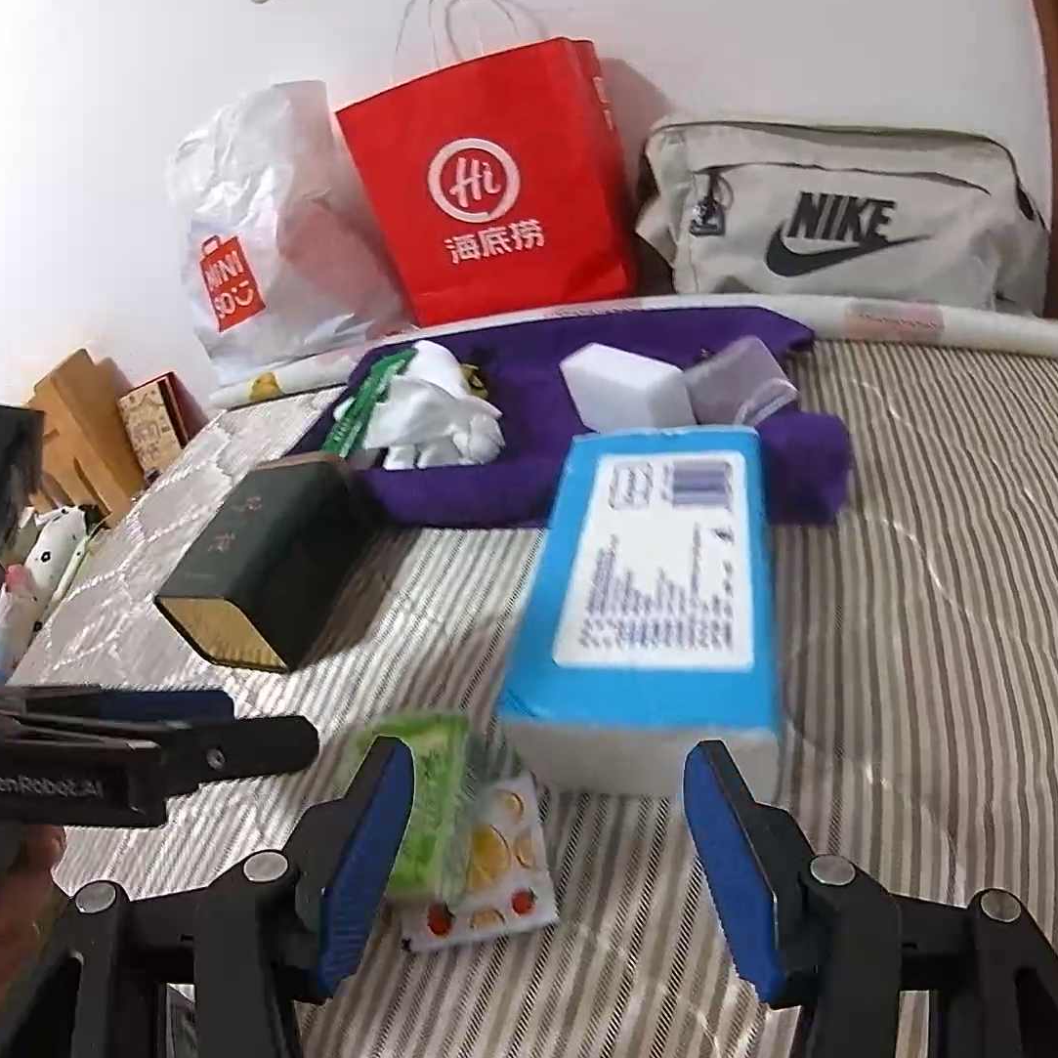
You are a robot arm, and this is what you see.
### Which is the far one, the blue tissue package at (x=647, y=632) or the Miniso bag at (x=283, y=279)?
The farther one is the Miniso bag.

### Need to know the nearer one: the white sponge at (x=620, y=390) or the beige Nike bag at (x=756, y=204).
Closer: the white sponge

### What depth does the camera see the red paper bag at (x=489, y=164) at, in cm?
Maybe 43.1 centimetres.

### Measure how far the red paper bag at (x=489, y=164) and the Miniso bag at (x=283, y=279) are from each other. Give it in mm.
Approximately 230 millimetres.

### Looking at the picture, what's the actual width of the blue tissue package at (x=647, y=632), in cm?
roughly 8.6 centimetres

